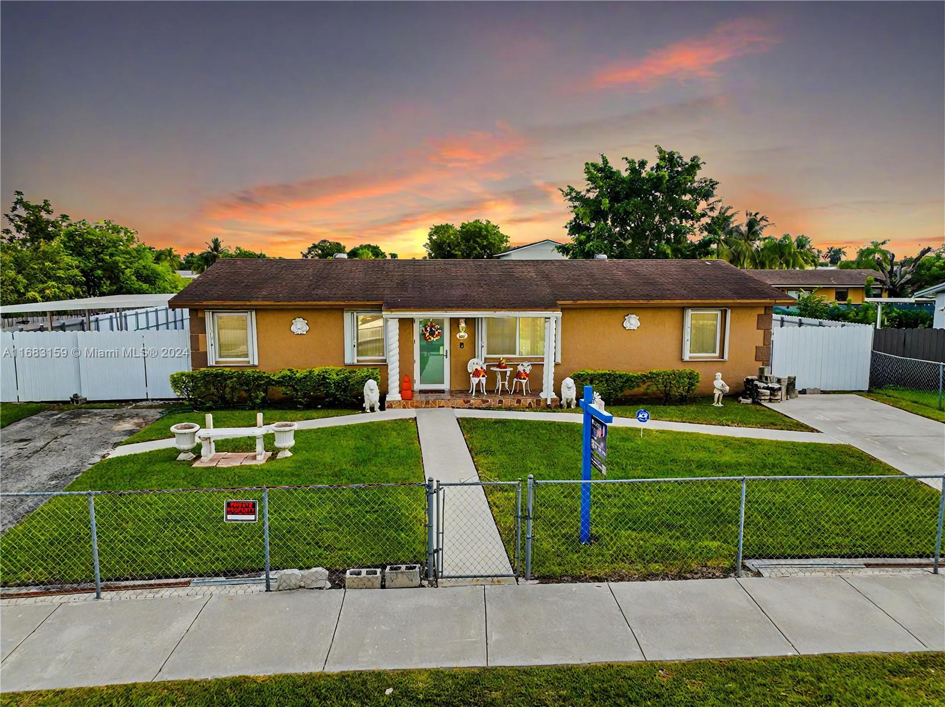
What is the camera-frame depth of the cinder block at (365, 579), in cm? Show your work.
Edges: (344, 578), (381, 578)
Real size parallel to the image plane ≈ 40.9 cm
Size in pixels = 381 − 344 = 37 px
Focal length ≈ 520 px
Distance = focal length × real size ÷ size in pixels = 520 × 40.9 ÷ 37 = 574.8 cm
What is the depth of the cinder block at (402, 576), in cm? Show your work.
Edges: (384, 577), (421, 576)
Real size parallel to the image plane ≈ 40.8 cm
Size in pixels = √((421 − 384)² + (577 − 576)²) = 37 px
Distance = focal length × real size ÷ size in pixels = 520 × 40.8 ÷ 37 = 573.4 cm
